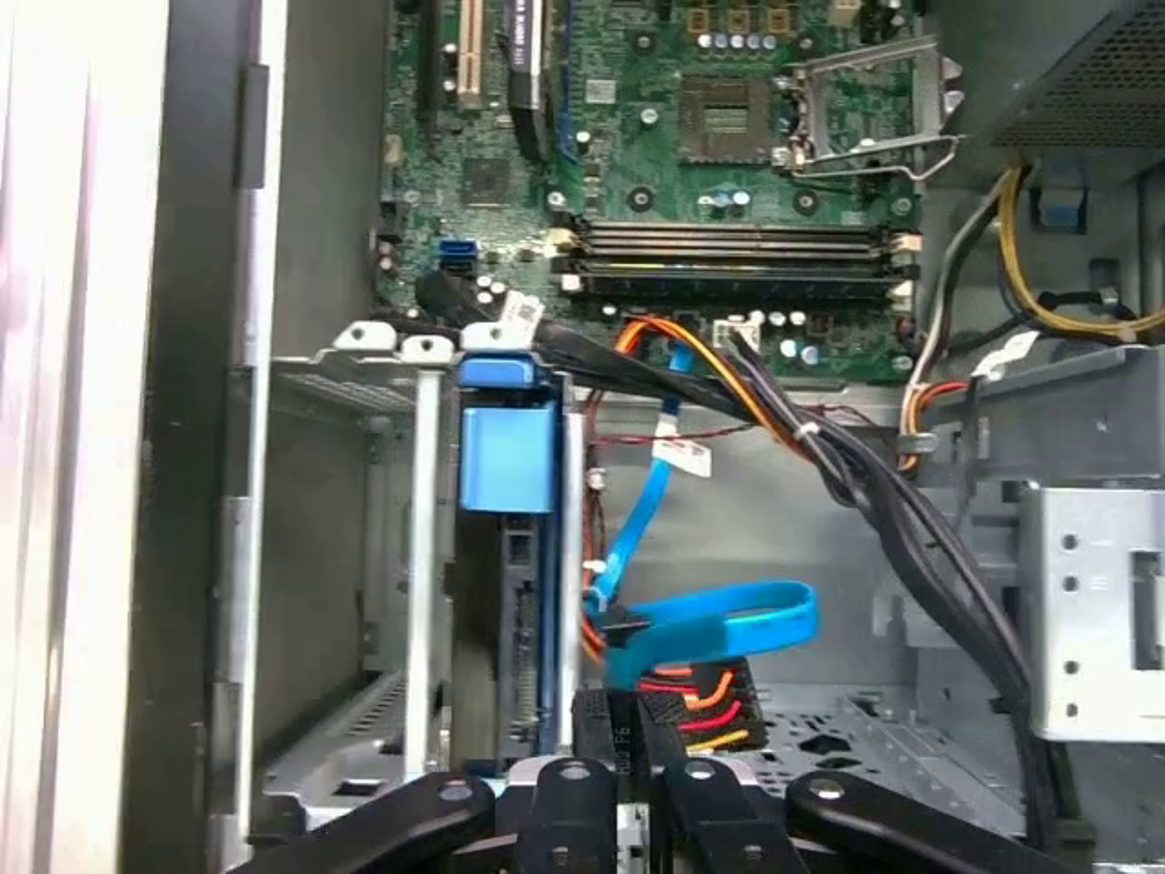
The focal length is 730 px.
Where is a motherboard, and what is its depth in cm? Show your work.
Position in the image: (596, 155)
Endpoints: (381, 191), (914, 191)
Span in pixels = 914 - 381 = 533 px
Physical span ≈ 24.3 cm
Distance = focal length * physical span / span in pixels = 730 * 24.3 / 533 = 33.3 cm
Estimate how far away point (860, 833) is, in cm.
10.2
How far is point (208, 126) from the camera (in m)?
0.17
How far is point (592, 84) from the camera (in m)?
0.33
